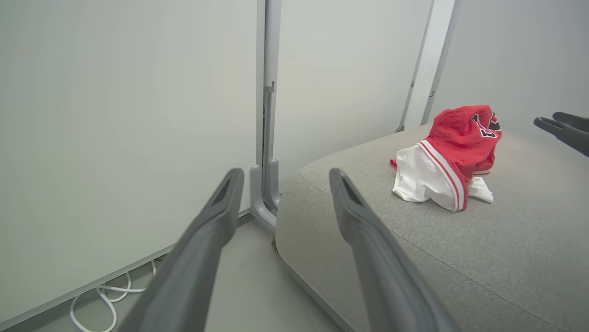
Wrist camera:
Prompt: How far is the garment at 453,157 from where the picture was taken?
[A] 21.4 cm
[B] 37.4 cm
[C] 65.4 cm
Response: [B]

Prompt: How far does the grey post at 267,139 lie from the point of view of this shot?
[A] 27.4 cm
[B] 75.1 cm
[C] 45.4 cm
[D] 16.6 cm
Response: [B]

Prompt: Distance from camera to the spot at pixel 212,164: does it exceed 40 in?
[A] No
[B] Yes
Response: [A]

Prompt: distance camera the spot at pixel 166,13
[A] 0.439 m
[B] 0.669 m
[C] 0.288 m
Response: [A]

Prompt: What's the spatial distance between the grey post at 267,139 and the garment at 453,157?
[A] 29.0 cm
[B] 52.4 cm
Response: [B]

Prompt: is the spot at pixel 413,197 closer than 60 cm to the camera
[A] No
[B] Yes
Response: [B]

